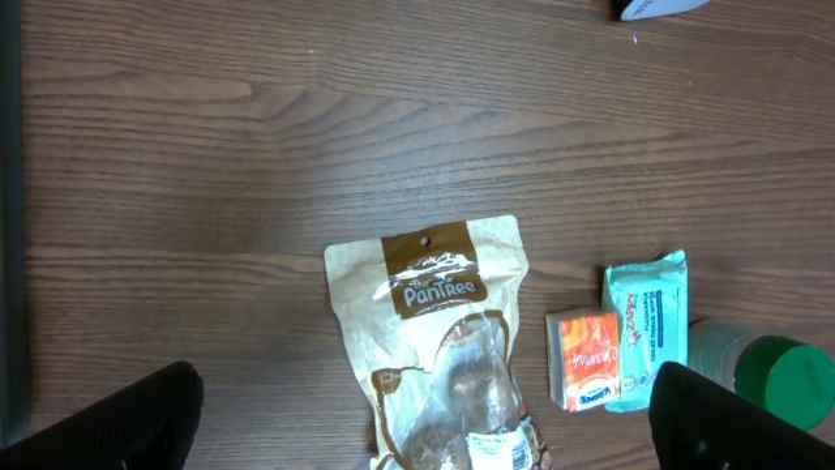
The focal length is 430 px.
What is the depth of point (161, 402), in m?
0.080
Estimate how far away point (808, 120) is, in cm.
40.1
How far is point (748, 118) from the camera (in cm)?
38.8
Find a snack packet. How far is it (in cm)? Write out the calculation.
Position in the image: (424, 285)
Edges: (351, 363), (511, 343)
Size in pixels = sqrt((511 - 351)^2 + (363 - 343)^2) = 161 px
Actual size ≈ 12.7 cm
Depth = focal length * actual size / size in pixels = 430 * 12.7 / 161 = 33.9 cm
